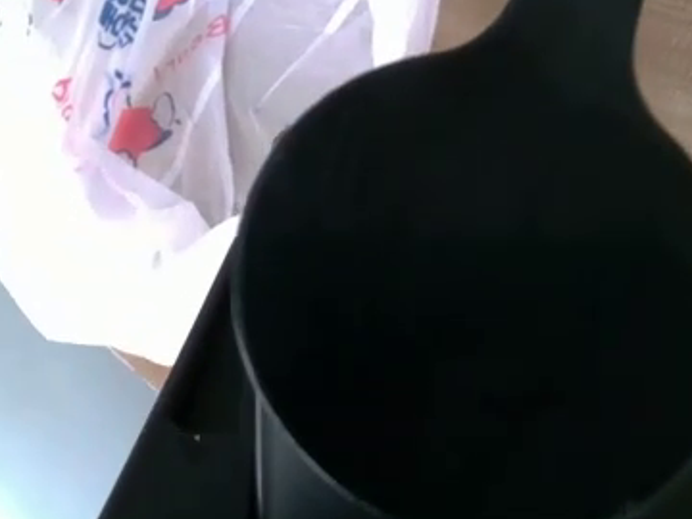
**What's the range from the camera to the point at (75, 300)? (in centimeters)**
approx. 29.8 centimeters

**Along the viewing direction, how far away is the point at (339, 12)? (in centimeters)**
approx. 38.0 centimeters

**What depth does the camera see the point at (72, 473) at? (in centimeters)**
approx. 126.0 centimeters

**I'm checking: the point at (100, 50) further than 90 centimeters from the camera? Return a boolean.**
false

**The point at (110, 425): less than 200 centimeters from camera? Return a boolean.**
true

